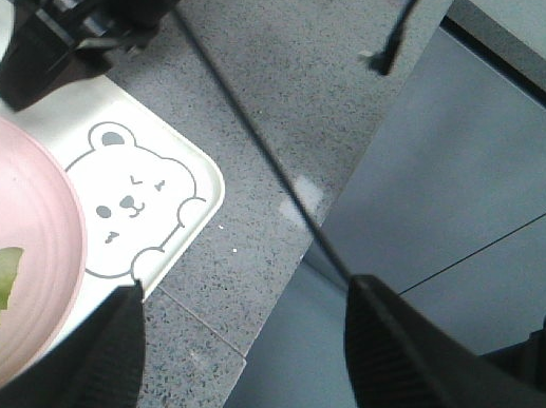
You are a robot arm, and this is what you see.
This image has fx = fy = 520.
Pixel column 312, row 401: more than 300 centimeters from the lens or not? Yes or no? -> No.
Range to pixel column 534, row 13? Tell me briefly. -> About 79.3 centimeters.
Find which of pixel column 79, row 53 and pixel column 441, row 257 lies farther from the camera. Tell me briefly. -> My answer is pixel column 441, row 257.
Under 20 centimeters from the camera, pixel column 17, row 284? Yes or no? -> No.
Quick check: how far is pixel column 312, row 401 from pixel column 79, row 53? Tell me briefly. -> Somewhere around 109.2 centimeters.
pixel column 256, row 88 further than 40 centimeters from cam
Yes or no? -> Yes.
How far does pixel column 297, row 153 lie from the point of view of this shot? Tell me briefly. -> Looks like 46.0 centimeters.
